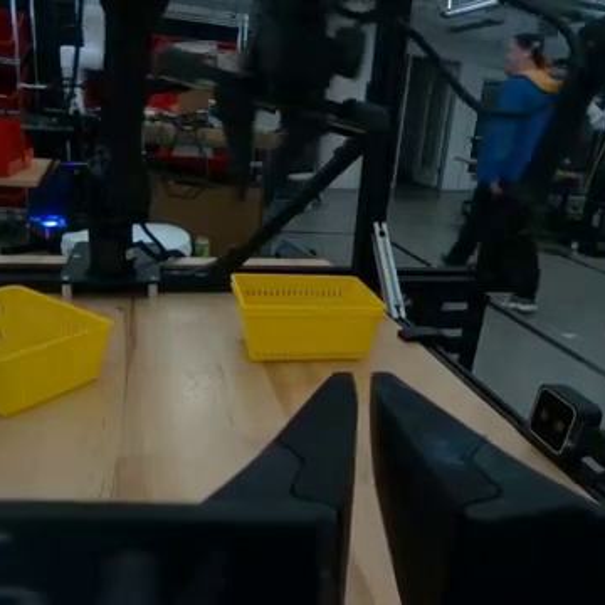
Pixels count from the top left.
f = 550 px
* **tool tip to the yellow basket seen at [31, 353]:** 395 millimetres
